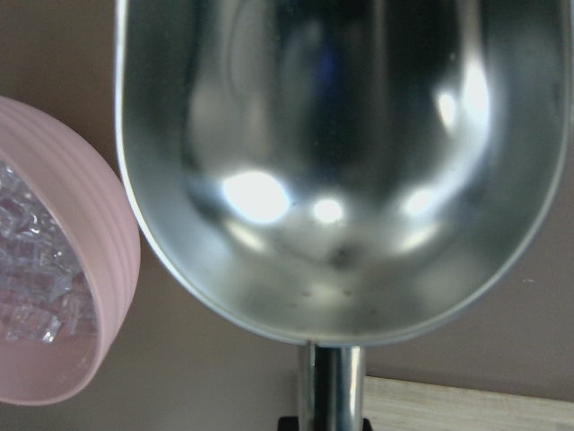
Input: What's the additional depth of the spot at pixel 77,136 compared with the spot at pixel 432,318, in inches? Just the number.
Output: 5.7
Input: closer to camera: the spot at pixel 132,399 or the spot at pixel 549,347?
Output: spot at pixel 549,347
Input: What depth does the camera see the spot at pixel 492,349 at, in inches? Just the number.
Output: 10.7
Input: distance camera the spot at pixel 228,306
Use inches. Just the number.
Output: 3.8
Input: How far is the spot at pixel 77,136 located from the spot at pixel 130,253, in inches? Just the number.
Output: 2.9
Input: the depth at the spot at pixel 130,253, in inches? Just the number.
Output: 9.4
